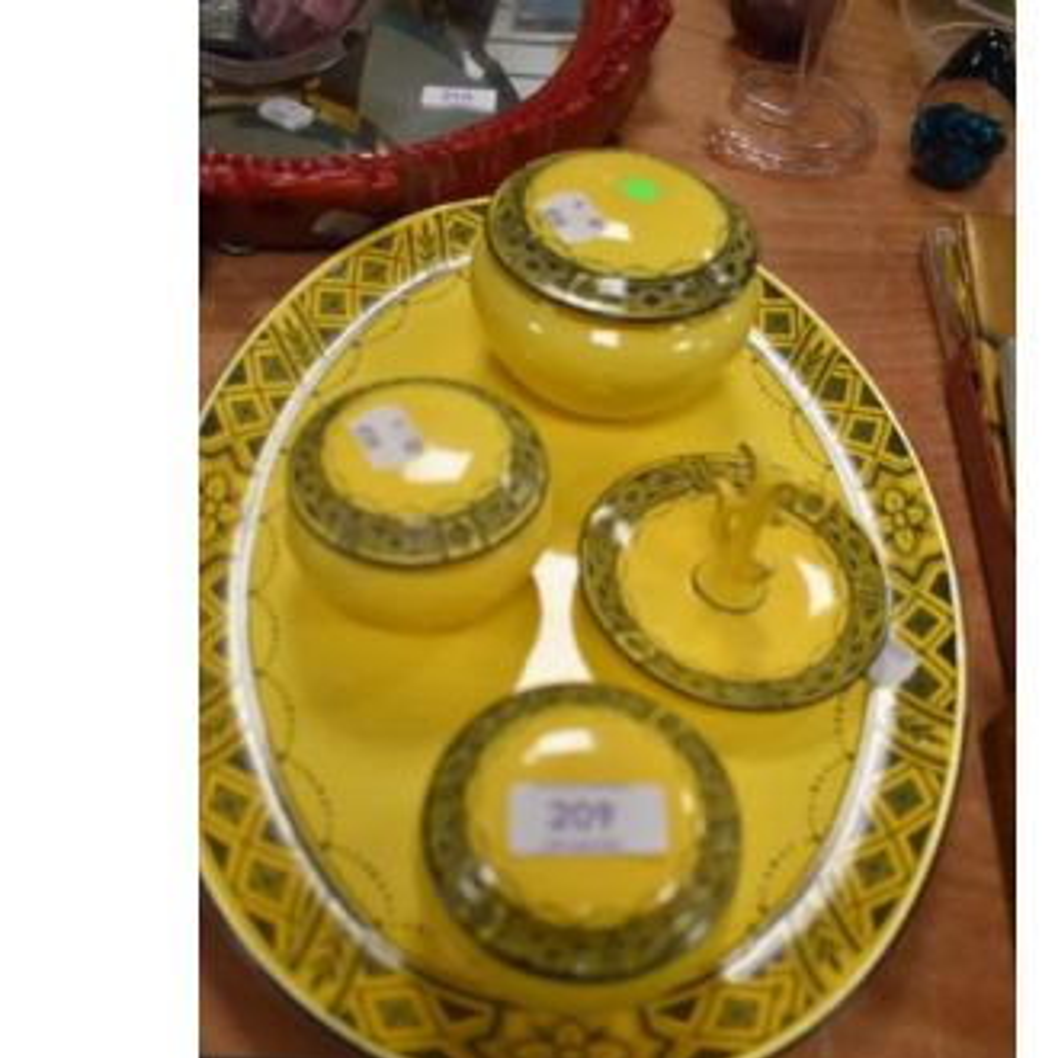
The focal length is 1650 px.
Query: To pick up the oval yellow tray, how wide is it across? Roughly is fine. Tell me briefly.
Result: Just about 10 in.
Query: Estimate depth: the oval yellow tray. Roughly is fine. Tell me briefly.
Result: Somewhere near 19 in.
